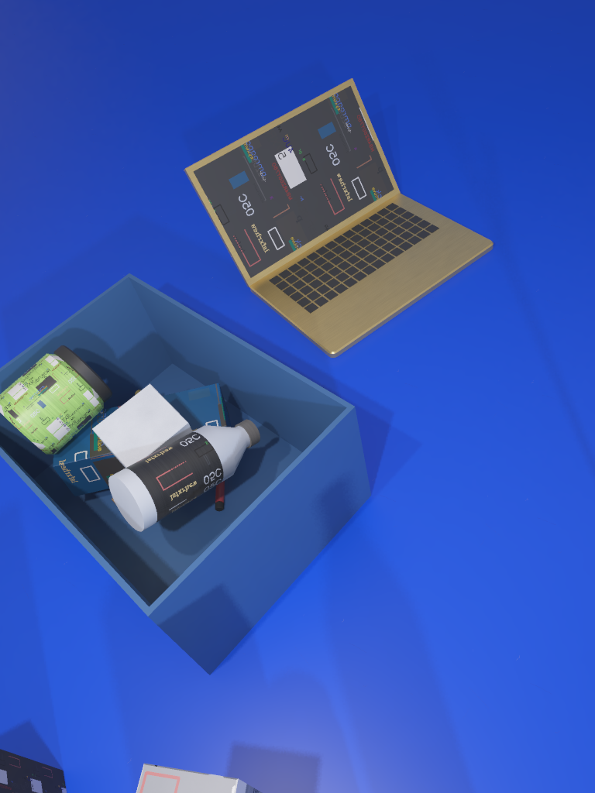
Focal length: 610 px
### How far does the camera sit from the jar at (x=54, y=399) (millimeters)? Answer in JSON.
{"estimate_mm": 667}

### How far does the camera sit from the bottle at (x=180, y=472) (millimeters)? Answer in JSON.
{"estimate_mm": 609}

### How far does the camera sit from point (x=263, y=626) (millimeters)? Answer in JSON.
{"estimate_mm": 643}

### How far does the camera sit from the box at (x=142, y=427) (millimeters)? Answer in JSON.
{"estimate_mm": 655}

